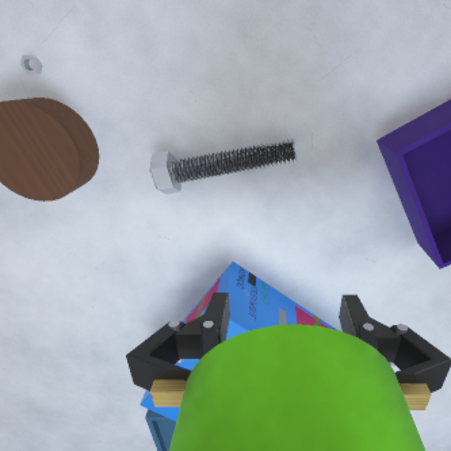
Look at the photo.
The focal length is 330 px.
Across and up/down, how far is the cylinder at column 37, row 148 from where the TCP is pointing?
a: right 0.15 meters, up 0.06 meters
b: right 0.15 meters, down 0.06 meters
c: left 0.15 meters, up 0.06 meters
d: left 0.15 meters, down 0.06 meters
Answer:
c: left 0.15 meters, up 0.06 meters
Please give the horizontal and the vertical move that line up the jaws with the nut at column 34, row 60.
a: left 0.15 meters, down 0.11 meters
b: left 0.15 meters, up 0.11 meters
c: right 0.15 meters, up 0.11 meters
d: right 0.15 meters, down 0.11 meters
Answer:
b: left 0.15 meters, up 0.11 meters
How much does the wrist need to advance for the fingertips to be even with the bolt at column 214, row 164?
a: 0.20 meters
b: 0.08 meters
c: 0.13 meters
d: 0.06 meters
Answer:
b: 0.08 meters
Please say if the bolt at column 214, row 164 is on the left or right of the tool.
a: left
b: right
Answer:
a: left
